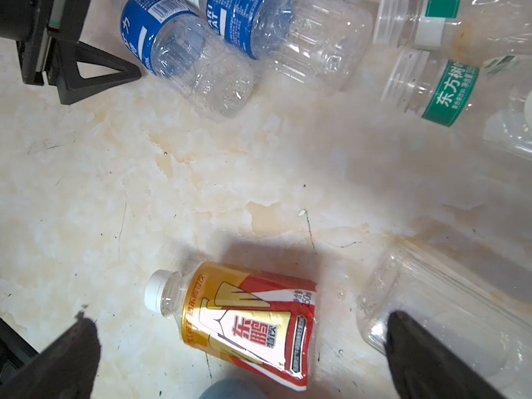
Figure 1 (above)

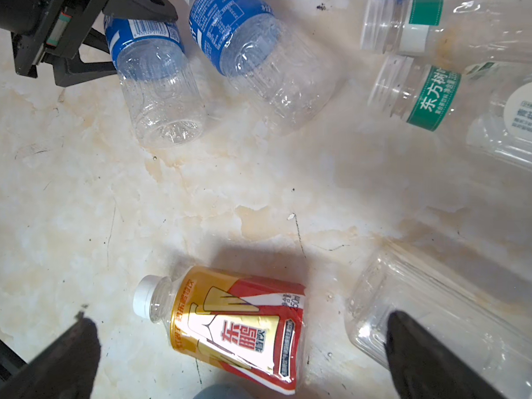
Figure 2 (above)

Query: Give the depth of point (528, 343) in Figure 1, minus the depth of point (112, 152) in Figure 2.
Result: -0.069 m
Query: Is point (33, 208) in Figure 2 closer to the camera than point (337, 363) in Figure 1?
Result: No
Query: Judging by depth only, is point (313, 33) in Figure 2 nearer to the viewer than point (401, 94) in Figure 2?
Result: No
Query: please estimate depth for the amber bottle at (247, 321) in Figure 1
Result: Approx. 0.205 m
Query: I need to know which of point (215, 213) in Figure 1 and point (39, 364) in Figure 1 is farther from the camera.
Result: Point (215, 213) in Figure 1
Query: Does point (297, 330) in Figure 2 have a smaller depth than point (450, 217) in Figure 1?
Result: Yes
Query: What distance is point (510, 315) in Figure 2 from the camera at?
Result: Approx. 0.229 m
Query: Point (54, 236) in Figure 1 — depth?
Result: Approx. 0.309 m
